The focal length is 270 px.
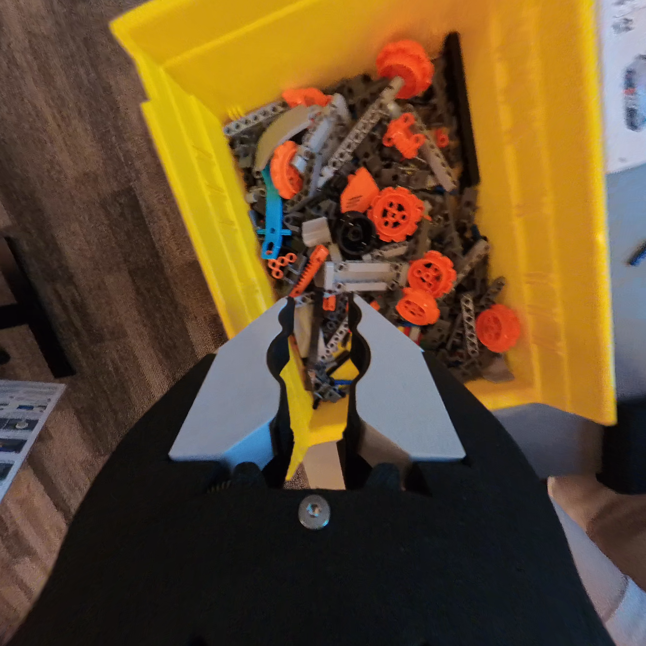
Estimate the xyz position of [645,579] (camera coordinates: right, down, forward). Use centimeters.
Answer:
(31.0, 24.7, 26.1)

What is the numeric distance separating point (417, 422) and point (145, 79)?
0.693 feet

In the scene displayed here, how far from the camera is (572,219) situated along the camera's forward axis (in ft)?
0.50

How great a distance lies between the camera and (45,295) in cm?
105.8

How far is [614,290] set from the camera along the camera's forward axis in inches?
9.46

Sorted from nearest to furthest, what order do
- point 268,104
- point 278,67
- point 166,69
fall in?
point 166,69
point 278,67
point 268,104

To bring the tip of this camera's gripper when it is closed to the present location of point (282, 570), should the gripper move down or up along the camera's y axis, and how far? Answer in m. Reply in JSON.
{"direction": "down", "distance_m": 0.054}

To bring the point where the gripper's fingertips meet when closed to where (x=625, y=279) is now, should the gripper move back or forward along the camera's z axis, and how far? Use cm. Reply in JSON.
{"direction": "forward", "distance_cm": 8.4}

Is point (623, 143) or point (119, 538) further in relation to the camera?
point (623, 143)

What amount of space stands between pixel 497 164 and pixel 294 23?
0.15 metres

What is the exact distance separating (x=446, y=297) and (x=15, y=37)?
149.8cm

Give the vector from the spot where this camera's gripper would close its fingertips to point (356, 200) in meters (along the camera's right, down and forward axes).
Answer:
(0.027, -0.083, 0.062)

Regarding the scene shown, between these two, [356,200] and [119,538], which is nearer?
[119,538]

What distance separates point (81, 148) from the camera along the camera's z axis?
2.991 feet

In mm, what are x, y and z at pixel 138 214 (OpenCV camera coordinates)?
(-652, -381, 956)

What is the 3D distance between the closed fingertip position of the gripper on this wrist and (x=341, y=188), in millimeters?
112

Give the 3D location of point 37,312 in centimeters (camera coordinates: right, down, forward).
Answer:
(-110.2, -4.2, 104.6)

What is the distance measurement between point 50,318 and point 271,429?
4.843ft

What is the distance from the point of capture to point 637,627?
177mm

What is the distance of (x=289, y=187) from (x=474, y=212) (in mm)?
152

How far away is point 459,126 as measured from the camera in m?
0.21

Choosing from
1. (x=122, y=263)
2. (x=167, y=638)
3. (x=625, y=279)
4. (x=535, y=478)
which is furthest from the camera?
(x=122, y=263)

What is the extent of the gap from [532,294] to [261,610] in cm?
22.9

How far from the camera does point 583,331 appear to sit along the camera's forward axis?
0.16m

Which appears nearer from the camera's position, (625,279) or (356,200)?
(356,200)

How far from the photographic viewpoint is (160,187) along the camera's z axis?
0.93 metres

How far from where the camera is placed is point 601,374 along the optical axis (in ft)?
0.53
